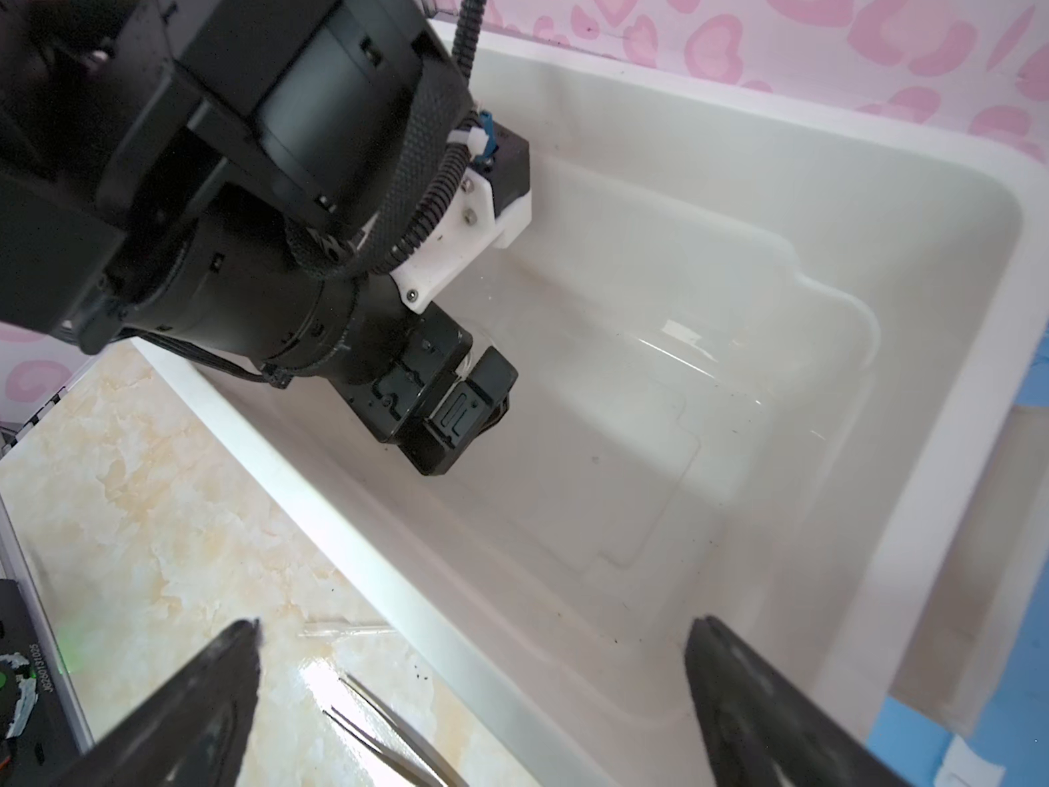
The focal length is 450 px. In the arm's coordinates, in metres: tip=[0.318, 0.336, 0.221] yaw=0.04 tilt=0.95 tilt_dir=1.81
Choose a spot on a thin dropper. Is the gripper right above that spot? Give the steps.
Thin dropper: pixel (343, 628)
Going straight down, the gripper lands at: (554, 630)
Gap right in the picture ≈ -0.145 m
Gap up in the picture ≈ 0.001 m
Picture right, in the arm's axes = (cos(yaw), sin(yaw)) = (cos(0.04), sin(0.04)) = (0.999, 0.040)
Picture up, in the arm's axes = (-sin(yaw), cos(yaw)) = (-0.040, 0.999)
Move = gap right × picture right + gap up × picture up = -0.145 × (0.999, 0.040) + 0.001 × (-0.040, 0.999) = (-0.145, -0.005) m
Goal = tip + move = (0.318, 0.336) + (-0.145, -0.005) = (0.173, 0.331) m
Length of the move = √((-0.145)² + (-0.005)²) = 0.145 m
Lined up (within 0.02 m)? 0.145 ≥ 0.02, so no
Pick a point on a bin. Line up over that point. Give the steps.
Bin: pixel (970, 374)
Going straight down, the gripper lands at: (554, 630)
Gap right in the picture ≈ 0.136 m
Gap up in the picture ≈ 0.062 m
Picture right, in the arm's axes = (cos(yaw), sin(yaw)) = (cos(0.04), sin(0.04)) = (0.999, 0.040)
Picture up, in the arm's axes = (-sin(yaw), cos(yaw)) = (-0.040, 0.999)
Move = gap right × picture right + gap up × picture up = 0.136 × (0.999, 0.040) + 0.062 × (-0.040, 0.999) = (0.133, 0.067) m
Goal = tip + move = (0.318, 0.336) + (0.133, 0.067) = (0.451, 0.403) m
Length of the move = √(0.133² + 0.067²) = 0.149 m
Lined up to begin with (within 0.02 m)? 0.149 ≥ 0.02, so no
